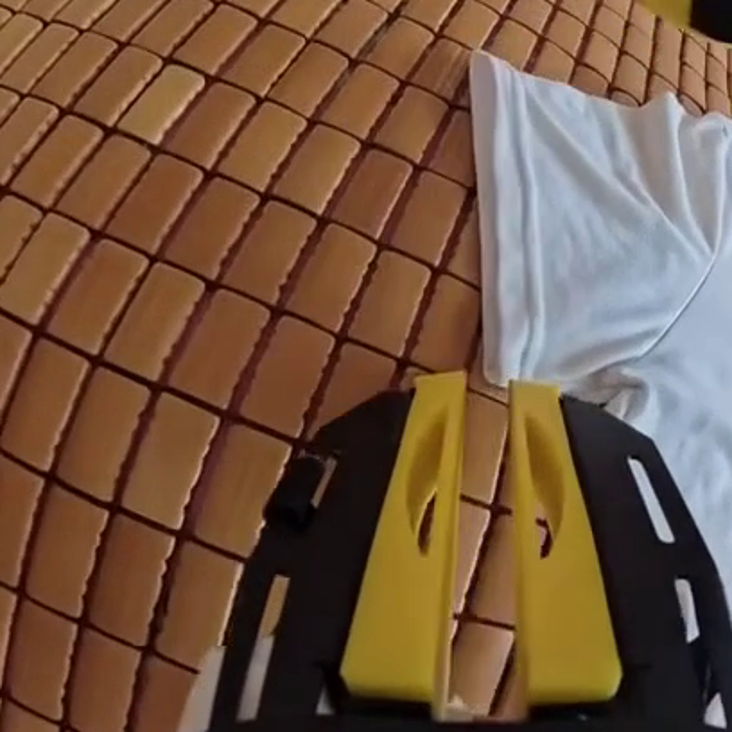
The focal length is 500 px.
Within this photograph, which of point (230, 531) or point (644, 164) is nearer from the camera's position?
point (230, 531)

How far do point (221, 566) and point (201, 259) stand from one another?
0.094 meters

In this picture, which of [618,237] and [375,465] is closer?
[375,465]

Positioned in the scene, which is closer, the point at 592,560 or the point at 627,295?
the point at 592,560

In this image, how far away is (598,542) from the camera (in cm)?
7.1

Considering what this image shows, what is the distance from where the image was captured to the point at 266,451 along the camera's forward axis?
0.499ft

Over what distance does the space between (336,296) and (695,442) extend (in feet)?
0.524

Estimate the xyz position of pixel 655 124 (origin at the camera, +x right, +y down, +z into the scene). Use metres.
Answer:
(0.140, -0.126, 0.209)

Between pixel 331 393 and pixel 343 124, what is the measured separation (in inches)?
4.04

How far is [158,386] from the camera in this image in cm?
15.1

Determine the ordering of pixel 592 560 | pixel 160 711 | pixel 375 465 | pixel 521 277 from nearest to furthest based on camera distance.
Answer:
pixel 592 560, pixel 375 465, pixel 160 711, pixel 521 277

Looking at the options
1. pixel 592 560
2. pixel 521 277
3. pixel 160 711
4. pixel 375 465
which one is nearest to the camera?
pixel 592 560

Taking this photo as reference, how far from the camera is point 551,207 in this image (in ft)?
0.619

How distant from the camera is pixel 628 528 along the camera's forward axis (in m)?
0.072

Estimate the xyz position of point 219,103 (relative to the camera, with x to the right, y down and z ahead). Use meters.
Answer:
(-0.059, -0.097, 0.176)

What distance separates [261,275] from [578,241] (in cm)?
12.4

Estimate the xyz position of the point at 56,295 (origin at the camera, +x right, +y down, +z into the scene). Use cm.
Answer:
(-10.1, -2.2, 15.1)

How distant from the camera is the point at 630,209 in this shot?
194 millimetres

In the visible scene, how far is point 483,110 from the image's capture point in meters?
0.190

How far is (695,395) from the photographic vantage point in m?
0.186

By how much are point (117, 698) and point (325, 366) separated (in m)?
0.124

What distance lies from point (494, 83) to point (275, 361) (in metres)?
0.146

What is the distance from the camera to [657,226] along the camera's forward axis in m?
0.193
